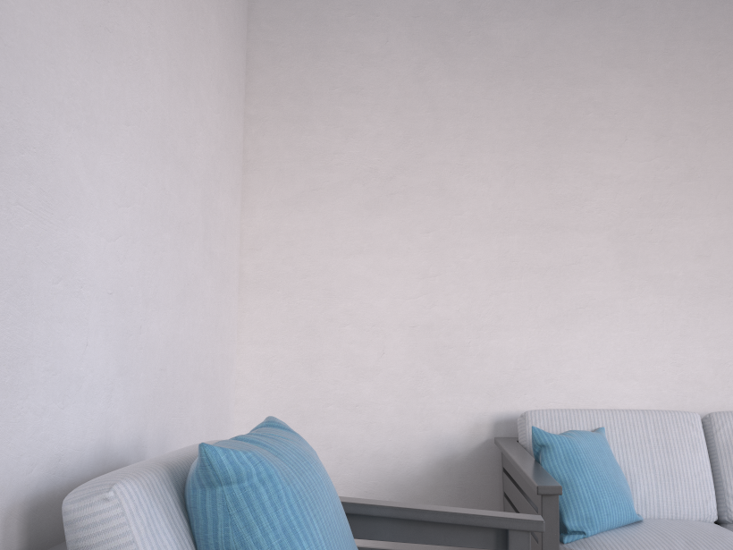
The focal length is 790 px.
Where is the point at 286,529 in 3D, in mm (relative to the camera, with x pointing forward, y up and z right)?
(1254, -401, -125)

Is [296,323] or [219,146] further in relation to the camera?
[296,323]

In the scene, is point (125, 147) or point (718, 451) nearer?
point (125, 147)

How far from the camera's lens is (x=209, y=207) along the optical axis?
2.56 meters

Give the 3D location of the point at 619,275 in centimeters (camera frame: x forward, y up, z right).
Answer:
(307, 0, 99)

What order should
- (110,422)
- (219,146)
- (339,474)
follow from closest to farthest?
(110,422)
(219,146)
(339,474)

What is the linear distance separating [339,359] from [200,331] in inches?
29.2

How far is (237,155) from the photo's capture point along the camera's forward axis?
119 inches

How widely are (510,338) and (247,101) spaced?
1398 millimetres

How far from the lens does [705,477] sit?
2.72 m

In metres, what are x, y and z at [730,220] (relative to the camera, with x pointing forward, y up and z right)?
(3.09, 0.22, 1.44)

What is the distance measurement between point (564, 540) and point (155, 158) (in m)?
1.59

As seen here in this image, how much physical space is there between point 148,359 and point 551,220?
1.77 meters

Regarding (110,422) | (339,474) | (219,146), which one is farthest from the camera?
(339,474)

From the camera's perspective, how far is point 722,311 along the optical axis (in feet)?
10.0

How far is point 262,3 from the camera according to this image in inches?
126

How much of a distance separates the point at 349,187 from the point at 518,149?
2.27 feet

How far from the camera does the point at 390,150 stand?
3.14m

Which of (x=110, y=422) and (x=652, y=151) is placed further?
(x=652, y=151)

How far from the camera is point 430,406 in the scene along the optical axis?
9.95ft

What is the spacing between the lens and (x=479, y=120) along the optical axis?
3.15 meters

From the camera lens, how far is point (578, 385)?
303 centimetres

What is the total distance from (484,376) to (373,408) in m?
0.45
